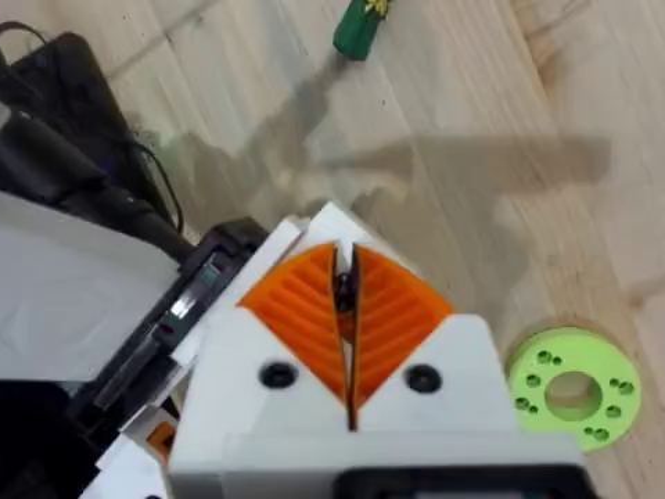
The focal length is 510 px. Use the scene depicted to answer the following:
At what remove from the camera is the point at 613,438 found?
0.352m

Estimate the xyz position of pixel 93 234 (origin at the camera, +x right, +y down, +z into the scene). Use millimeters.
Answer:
(-79, -5, 169)

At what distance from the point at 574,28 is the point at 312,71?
17.7 centimetres

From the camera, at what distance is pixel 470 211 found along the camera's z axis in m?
0.358

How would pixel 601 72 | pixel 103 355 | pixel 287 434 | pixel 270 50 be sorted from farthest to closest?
pixel 270 50 > pixel 601 72 > pixel 103 355 > pixel 287 434

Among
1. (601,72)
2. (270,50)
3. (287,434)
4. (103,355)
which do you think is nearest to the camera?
(287,434)

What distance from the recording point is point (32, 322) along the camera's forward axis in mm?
159

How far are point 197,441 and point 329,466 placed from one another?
2.9 cm

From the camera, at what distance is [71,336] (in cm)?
17.4

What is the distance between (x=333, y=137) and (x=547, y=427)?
0.848 feet

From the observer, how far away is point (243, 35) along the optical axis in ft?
1.197

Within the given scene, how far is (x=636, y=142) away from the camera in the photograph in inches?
13.10

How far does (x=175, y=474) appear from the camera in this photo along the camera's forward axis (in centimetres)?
10.1

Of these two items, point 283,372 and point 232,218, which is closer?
point 283,372

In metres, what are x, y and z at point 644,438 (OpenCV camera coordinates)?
(0.226, 0.137, 0.365)

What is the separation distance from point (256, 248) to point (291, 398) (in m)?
0.097

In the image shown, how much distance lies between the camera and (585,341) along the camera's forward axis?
0.342 metres

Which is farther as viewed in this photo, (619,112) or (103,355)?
(619,112)

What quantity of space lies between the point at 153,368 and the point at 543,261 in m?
0.269

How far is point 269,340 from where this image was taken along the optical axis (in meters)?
0.131

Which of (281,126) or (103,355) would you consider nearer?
(103,355)

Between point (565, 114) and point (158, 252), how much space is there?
280 millimetres

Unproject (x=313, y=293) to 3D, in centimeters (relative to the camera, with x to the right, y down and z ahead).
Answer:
(-0.6, 1.3, 15.6)
